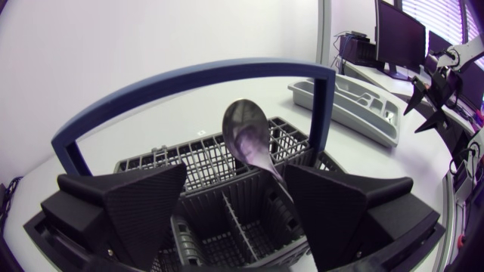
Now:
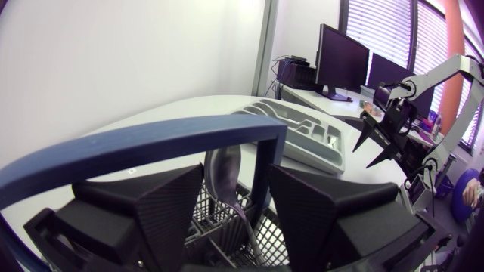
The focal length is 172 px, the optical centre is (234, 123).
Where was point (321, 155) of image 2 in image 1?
[378, 127]
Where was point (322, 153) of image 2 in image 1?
[379, 126]
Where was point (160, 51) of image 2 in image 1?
[223, 28]
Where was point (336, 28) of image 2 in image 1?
[392, 3]
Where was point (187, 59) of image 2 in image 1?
[250, 34]
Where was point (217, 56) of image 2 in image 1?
[279, 31]
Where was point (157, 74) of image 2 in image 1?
[223, 49]
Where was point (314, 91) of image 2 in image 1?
[376, 68]
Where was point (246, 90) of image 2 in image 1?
hidden
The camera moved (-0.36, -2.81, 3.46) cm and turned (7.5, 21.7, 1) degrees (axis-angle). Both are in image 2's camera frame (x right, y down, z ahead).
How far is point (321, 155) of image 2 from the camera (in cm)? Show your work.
Same point in image 1: (378, 127)
Lens distortion: too large to triangulate
Estimated depth ≈ 43.8 cm
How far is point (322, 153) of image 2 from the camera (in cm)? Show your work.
Same point in image 1: (379, 126)
Lens distortion: too large to triangulate
Estimated depth ≈ 43.6 cm
